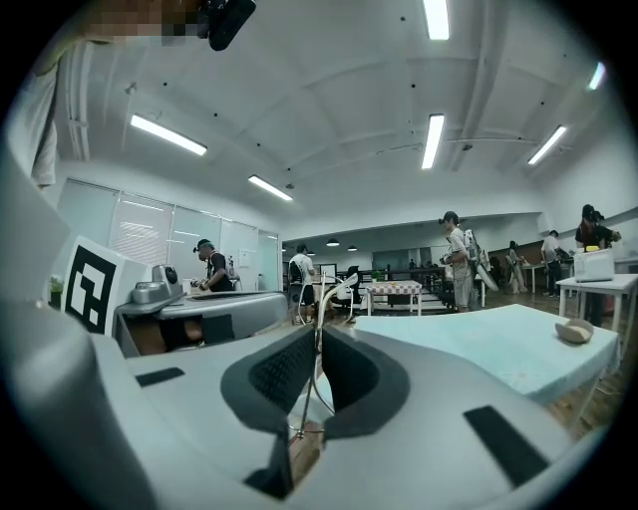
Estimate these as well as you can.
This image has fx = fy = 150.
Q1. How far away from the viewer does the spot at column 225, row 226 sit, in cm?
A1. 297.4 centimetres

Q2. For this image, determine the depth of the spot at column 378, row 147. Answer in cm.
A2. 263.0 centimetres

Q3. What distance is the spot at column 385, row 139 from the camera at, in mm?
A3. 2393 millimetres

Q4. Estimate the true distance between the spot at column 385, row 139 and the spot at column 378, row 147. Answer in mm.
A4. 248 millimetres

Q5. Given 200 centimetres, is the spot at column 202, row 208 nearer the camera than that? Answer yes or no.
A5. No

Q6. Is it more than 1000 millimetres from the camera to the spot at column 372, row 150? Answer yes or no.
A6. Yes

